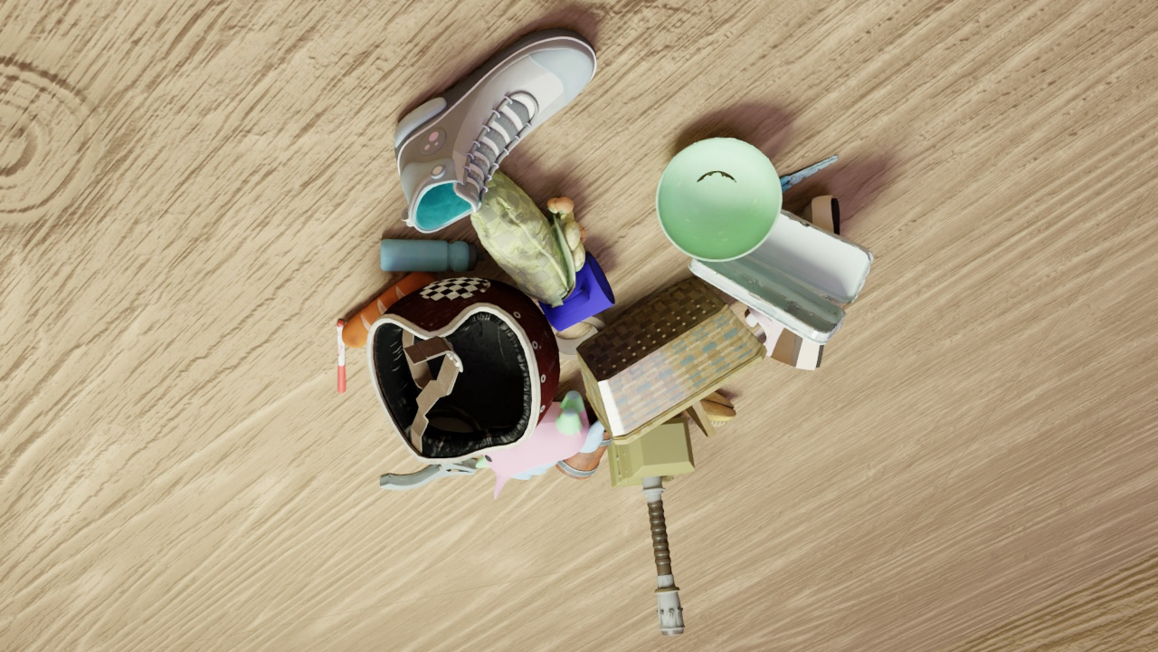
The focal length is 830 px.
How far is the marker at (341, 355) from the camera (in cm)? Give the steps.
Opposite edges: (341, 318), (342, 393)
True span across the line of sight ≈ 10.7 cm
Apparent span = √((342 − 341)² + (393 − 318)²) = 75 px
Distance = focal length × true span ÷ apparent span = 830 × 10.7 ÷ 75 = 118.4 cm
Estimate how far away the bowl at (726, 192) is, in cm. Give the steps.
Opposite edges: (656, 199), (782, 199)
True span across the line of sight ≈ 15.7 cm
Apparent span = 782 − 656 = 126 px
Distance = focal length × true span ÷ apparent span = 830 × 15.7 ÷ 126 = 103.4 cm
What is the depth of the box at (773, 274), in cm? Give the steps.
Opposite edges: (693, 259), (830, 338)
True span across the line of sight ≈ 20.4 cm
Apparent span = √((830 − 693)² + (338 − 259)²) = 158 px
Distance = focal length × true span ÷ apparent span = 830 × 20.4 ÷ 158 = 107.2 cm
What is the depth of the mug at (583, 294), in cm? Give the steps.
Opposite edges: (542, 311), (605, 276)
True span across the line of sight ≈ 9.6 cm
Apparent span = √((605 − 542)² + (311 − 276)²) = 72 px
Distance = focal length × true span ÷ apparent span = 830 × 9.6 ÷ 72 = 110.7 cm
